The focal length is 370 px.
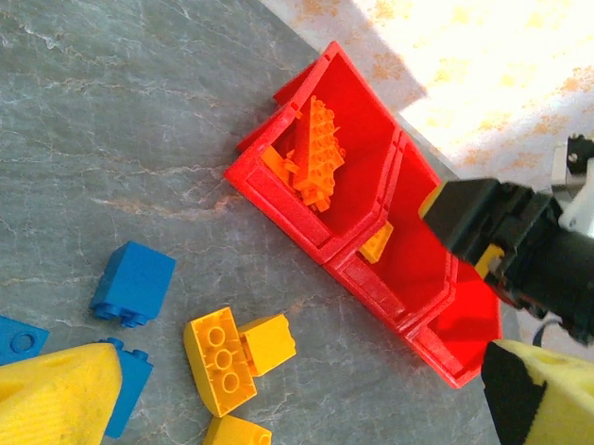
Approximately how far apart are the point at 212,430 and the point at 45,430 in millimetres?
201

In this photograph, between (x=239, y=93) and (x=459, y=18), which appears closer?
(x=239, y=93)

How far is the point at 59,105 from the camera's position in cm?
24.5

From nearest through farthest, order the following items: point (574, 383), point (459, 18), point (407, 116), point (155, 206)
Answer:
1. point (574, 383)
2. point (155, 206)
3. point (459, 18)
4. point (407, 116)

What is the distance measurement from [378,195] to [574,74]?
1.398ft

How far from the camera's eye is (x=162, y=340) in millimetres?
247

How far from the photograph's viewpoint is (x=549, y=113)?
60.2 cm

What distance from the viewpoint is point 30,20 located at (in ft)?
0.815

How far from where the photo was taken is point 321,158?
1.053 feet

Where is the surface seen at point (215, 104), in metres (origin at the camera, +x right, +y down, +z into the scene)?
(-0.075, -0.109, 0.341)

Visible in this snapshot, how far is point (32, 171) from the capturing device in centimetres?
22.3

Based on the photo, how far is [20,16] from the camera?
245mm

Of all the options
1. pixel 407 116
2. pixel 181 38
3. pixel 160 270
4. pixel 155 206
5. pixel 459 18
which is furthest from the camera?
pixel 407 116

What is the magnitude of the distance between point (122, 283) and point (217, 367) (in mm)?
85

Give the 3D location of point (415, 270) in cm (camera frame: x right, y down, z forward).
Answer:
(13.2, 5.3, 41.5)

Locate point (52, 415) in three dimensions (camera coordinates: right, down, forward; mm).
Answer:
(-48, 38, 72)

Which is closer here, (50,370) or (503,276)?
(50,370)

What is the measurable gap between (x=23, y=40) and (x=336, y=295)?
323 millimetres

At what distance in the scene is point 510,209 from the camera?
0.812 ft

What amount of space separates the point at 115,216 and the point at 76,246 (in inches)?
1.28

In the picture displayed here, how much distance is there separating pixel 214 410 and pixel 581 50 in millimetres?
619

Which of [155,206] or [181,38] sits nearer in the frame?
[155,206]

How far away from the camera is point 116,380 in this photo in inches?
3.73
